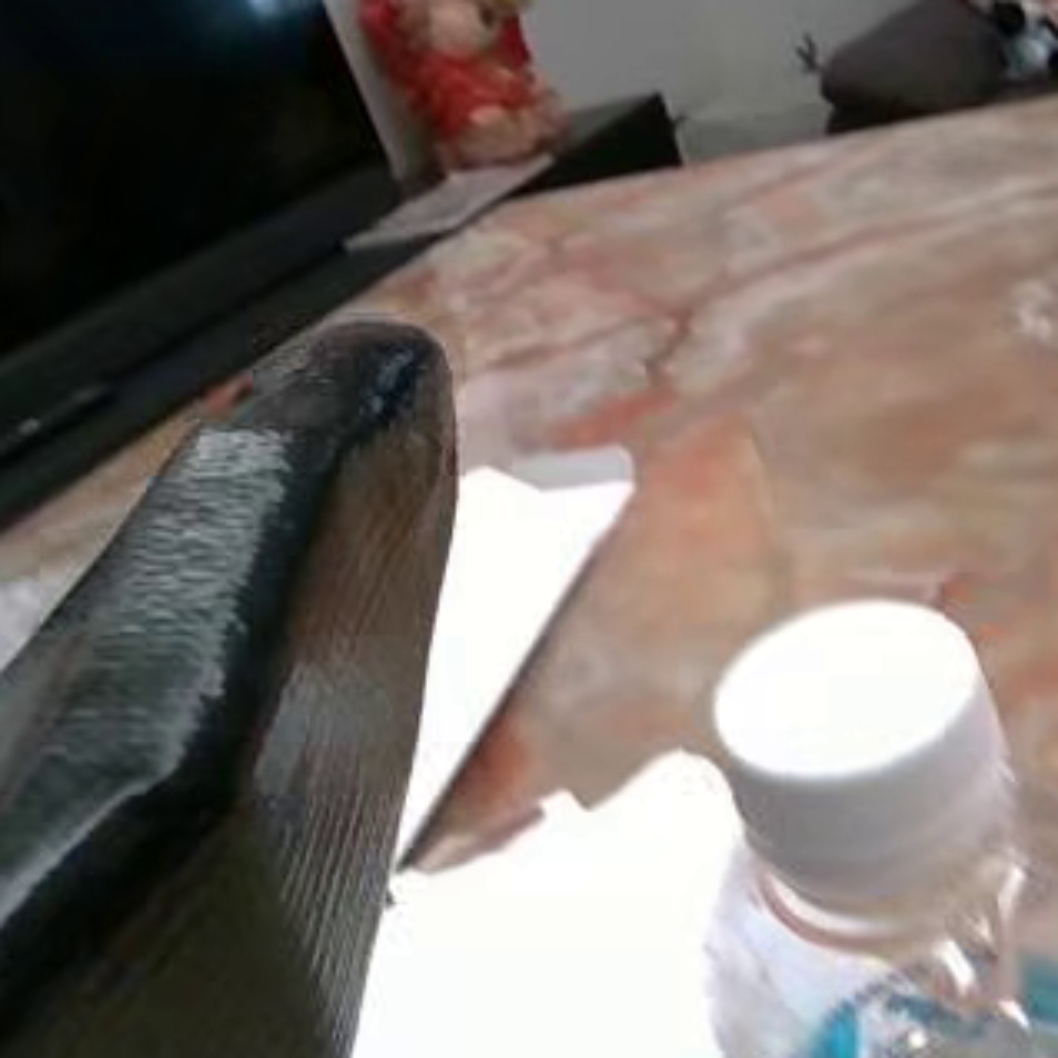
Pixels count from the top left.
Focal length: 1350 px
<question>How wide is the white cap near (x=860, y=726) from the gripper's point of view?</question>
<answer>28 mm</answer>
<question>Estimate the camera's range to the white cap near (x=860, y=726).</question>
<answer>135 mm</answer>
